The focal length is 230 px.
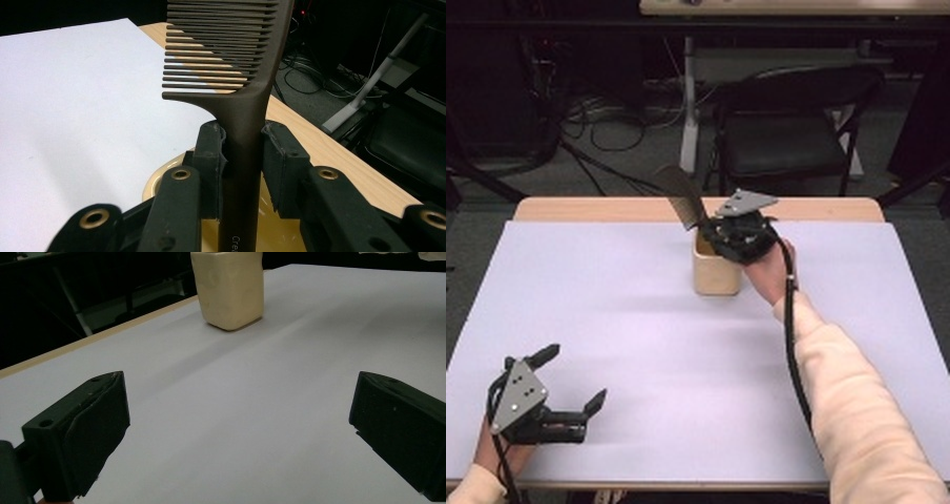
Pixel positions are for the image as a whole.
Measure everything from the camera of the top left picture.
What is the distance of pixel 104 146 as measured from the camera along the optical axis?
0.802ft

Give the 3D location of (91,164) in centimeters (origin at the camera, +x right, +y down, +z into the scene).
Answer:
(-13.2, 3.9, 22.8)

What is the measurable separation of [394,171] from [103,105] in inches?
29.93

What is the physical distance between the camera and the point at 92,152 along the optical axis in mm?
237

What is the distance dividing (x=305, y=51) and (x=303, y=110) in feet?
2.208

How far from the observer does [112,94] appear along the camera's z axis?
301 millimetres

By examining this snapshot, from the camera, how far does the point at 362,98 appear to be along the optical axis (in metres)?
1.384

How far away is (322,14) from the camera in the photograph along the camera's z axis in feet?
4.897

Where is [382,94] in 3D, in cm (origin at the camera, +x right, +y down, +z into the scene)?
(106.6, -20.4, 151.4)

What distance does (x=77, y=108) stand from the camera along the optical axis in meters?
0.274

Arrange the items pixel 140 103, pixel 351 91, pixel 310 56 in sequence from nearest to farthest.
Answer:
pixel 140 103 → pixel 351 91 → pixel 310 56

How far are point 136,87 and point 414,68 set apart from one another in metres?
1.443

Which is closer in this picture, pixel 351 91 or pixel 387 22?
pixel 387 22

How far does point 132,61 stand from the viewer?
359 millimetres

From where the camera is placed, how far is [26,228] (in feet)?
0.592

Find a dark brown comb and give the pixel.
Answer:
(247,99)

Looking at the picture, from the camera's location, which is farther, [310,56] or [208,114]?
[310,56]

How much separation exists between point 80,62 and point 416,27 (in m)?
1.395
